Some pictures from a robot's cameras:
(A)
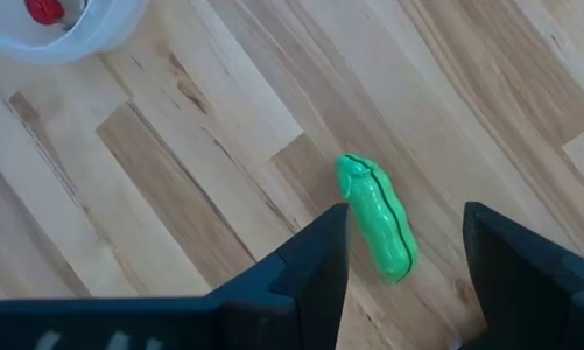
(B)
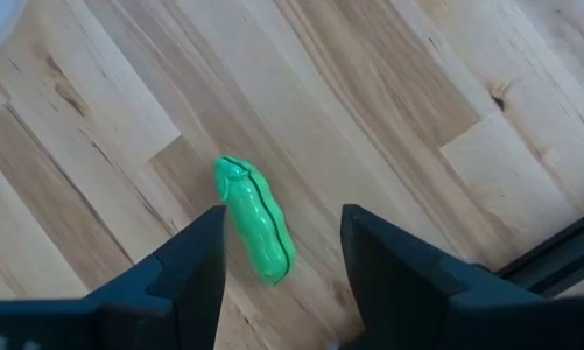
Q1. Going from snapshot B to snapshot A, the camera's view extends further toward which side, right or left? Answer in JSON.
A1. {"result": "left"}

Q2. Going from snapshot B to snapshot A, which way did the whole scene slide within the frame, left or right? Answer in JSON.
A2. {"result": "right"}

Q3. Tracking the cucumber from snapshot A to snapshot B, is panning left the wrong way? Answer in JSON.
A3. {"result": "no"}

